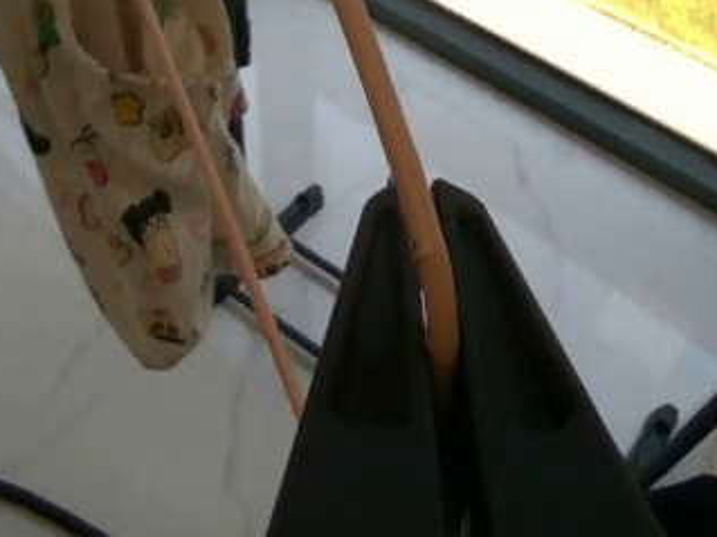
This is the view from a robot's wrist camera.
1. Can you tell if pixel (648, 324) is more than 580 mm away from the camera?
yep
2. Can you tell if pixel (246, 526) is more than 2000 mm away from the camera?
nope
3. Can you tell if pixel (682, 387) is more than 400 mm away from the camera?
yep
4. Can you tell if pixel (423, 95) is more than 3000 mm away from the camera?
nope
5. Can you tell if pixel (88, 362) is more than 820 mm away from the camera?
yep
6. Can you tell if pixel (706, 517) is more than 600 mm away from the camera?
yep
